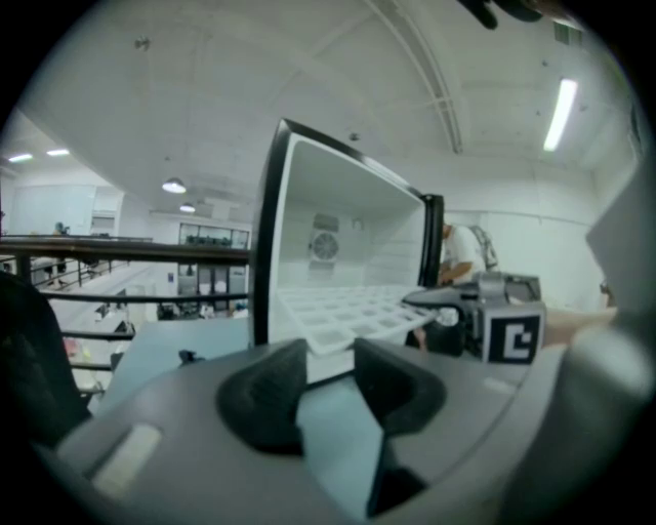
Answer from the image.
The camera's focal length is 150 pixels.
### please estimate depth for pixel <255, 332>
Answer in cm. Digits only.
19.3

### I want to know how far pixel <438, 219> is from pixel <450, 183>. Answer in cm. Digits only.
282.2

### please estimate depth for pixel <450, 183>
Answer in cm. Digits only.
210.3

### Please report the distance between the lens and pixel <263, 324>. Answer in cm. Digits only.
19.7

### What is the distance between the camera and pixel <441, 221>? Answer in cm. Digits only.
35.7

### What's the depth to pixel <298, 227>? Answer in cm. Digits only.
41.5

